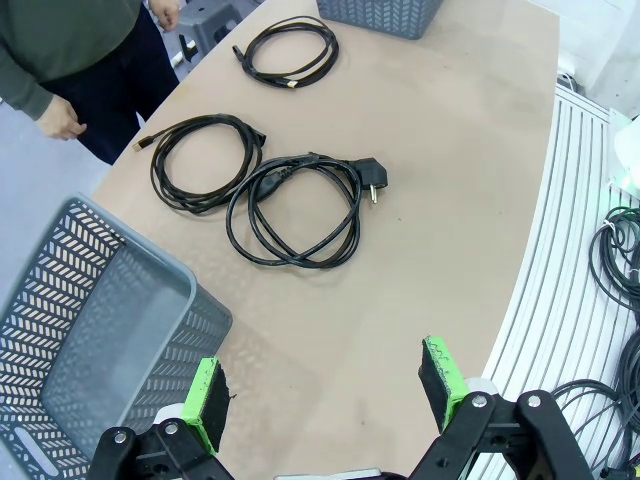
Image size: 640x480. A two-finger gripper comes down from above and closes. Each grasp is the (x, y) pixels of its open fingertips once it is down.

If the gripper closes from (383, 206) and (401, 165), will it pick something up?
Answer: No

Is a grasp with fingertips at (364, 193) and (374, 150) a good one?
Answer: No

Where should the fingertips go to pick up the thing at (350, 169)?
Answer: [[245, 230], [278, 220]]

